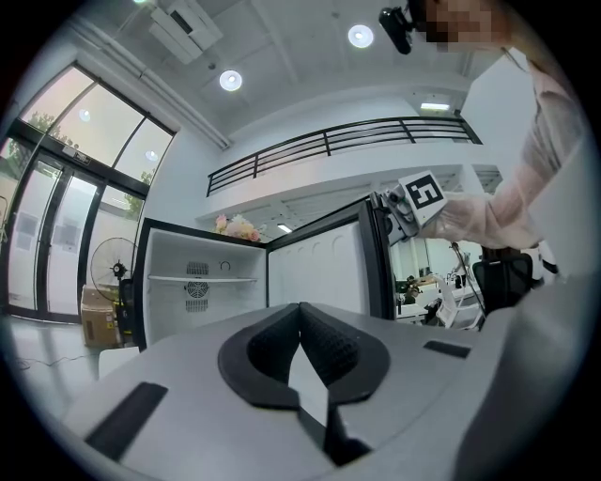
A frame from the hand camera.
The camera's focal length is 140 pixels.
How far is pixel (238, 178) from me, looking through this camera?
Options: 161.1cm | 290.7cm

290.7cm

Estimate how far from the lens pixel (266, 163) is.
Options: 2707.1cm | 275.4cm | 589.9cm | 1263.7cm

275.4cm

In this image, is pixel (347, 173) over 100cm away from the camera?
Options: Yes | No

Yes

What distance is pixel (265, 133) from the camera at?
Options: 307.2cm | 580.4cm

307.2cm

